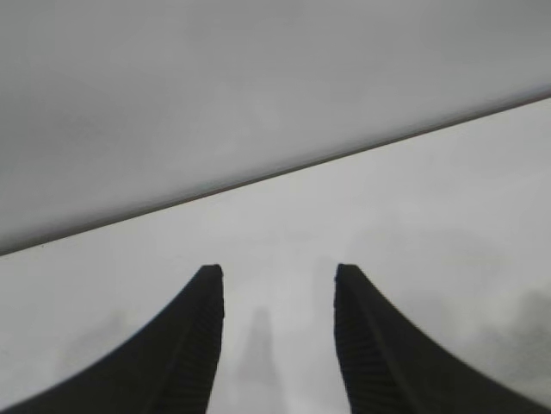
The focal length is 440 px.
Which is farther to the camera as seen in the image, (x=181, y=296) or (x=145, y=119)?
(x=145, y=119)

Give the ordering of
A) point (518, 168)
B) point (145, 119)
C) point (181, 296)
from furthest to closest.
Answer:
point (518, 168) → point (145, 119) → point (181, 296)

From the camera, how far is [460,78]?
310 millimetres

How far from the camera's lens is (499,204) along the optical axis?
29.7 cm

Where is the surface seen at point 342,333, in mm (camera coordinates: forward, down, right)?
(111, 34, 15)

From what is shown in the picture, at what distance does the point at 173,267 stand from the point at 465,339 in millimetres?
172

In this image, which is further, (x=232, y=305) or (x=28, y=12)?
(x=232, y=305)

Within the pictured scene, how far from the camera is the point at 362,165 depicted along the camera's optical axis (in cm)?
30.5

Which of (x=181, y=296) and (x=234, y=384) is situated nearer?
(x=181, y=296)

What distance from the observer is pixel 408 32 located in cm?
24.8

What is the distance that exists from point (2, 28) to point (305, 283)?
189 millimetres

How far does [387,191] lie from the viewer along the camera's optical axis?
296mm

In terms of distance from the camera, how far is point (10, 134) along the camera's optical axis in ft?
0.678

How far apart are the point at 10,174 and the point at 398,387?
22.9cm

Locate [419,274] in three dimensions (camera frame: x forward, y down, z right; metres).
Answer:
(0.271, 0.048, 0.085)

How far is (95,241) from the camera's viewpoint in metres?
0.261

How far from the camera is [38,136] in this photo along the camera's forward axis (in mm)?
213

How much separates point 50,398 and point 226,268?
200 millimetres

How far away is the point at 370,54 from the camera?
0.252m

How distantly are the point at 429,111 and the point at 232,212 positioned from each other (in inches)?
6.55

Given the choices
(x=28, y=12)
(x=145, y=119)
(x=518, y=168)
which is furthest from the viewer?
(x=518, y=168)

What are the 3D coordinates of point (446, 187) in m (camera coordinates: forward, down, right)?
(0.301, -0.005, 0.112)

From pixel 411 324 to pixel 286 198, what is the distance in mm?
200
